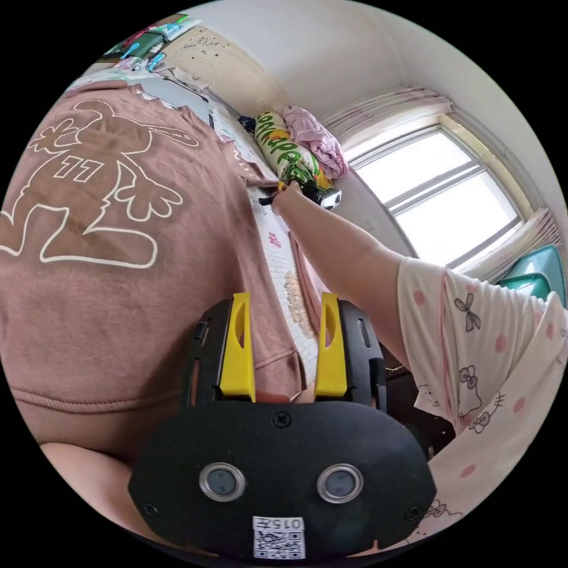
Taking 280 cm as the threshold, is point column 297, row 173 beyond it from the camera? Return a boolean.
false
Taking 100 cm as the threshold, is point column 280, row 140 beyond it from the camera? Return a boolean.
true
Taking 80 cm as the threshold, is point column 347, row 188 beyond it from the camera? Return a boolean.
true
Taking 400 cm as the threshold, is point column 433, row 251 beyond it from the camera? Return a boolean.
false
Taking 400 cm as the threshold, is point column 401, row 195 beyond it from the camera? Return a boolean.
false
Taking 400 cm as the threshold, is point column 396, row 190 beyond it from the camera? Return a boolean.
false
